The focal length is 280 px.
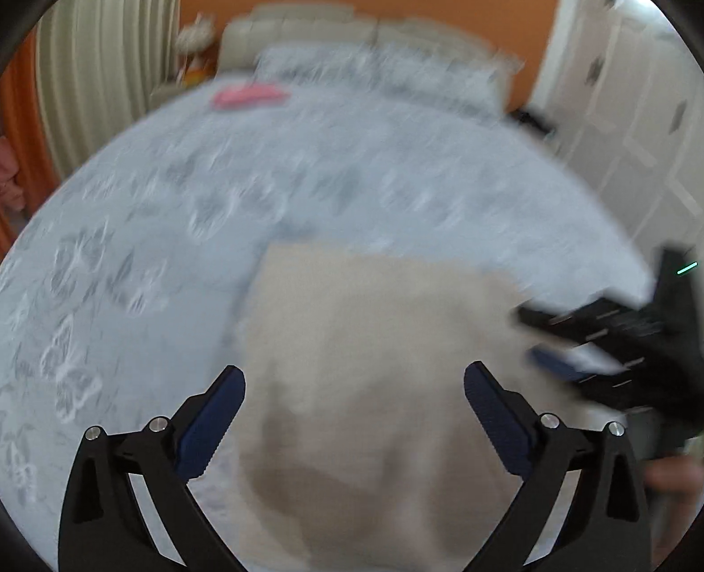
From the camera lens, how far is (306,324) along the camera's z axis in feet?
0.730

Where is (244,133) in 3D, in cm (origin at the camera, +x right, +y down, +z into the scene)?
(-23.2, -33.0, 49.6)

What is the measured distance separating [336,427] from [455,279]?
192 millimetres

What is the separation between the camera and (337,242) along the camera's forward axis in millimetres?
305

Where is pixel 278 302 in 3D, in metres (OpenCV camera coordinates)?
(-0.064, 0.014, 0.232)

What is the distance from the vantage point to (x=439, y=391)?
0.197m

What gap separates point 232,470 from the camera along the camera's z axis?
0.140 m

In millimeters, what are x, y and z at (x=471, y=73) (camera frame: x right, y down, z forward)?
(633, -1122, 1027)

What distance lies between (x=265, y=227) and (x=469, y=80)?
4.552 feet

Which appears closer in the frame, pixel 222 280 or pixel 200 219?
pixel 222 280

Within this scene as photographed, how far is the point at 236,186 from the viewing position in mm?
356

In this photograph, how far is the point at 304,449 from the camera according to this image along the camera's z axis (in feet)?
0.524

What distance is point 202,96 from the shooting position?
0.754 metres

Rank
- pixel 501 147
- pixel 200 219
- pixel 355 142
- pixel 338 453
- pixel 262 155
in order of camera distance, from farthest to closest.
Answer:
1. pixel 501 147
2. pixel 355 142
3. pixel 262 155
4. pixel 200 219
5. pixel 338 453

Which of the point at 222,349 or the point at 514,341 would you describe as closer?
the point at 222,349

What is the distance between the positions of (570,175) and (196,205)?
132.0 cm

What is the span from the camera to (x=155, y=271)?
24.0 centimetres

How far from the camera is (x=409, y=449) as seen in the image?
0.547 ft

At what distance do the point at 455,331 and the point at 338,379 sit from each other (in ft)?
0.376

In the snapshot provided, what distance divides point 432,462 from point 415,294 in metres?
0.152

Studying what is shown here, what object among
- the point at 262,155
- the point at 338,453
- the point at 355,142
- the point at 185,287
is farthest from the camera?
the point at 355,142

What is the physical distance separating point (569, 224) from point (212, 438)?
70.8cm

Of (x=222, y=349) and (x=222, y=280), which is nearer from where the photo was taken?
(x=222, y=349)
